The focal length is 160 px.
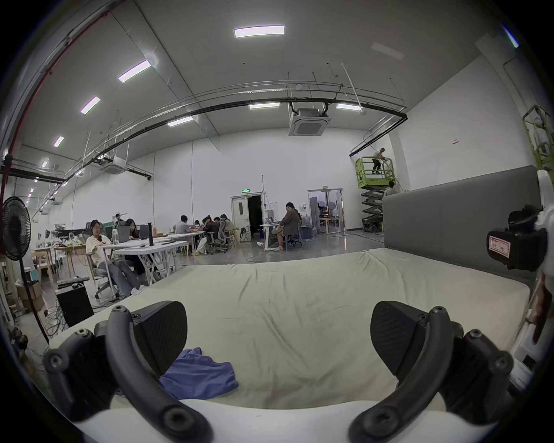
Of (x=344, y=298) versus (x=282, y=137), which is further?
(x=282, y=137)

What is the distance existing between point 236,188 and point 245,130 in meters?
2.960

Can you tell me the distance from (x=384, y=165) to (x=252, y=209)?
6.549m

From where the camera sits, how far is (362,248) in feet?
12.324

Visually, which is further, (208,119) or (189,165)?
(189,165)

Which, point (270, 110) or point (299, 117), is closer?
point (299, 117)

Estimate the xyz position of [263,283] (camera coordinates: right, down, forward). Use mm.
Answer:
(-85, 370, 948)

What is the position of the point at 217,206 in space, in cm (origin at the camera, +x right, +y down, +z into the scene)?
(-275.8, -68.8, 719.5)

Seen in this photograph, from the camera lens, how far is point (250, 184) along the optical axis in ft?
23.782

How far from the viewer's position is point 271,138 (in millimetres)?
7253

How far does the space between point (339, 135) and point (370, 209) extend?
162.62 inches

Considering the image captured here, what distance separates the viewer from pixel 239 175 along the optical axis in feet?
23.706

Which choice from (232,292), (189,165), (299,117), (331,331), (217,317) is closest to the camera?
(331,331)

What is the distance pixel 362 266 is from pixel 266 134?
778.1 cm

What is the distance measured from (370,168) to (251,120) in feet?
19.354

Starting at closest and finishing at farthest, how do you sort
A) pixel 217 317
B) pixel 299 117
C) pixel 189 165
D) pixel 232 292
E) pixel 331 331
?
pixel 331 331 < pixel 217 317 < pixel 232 292 < pixel 299 117 < pixel 189 165

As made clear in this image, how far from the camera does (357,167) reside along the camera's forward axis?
21.473 feet

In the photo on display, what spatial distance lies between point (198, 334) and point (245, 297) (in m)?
0.334

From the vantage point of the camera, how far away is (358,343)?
1.155 ft

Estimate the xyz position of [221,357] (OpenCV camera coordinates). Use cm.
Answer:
(-15.9, 38.7, 34.5)

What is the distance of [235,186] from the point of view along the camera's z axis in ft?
23.703

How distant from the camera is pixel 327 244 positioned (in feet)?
16.037

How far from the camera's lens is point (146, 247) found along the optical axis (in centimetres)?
103.3
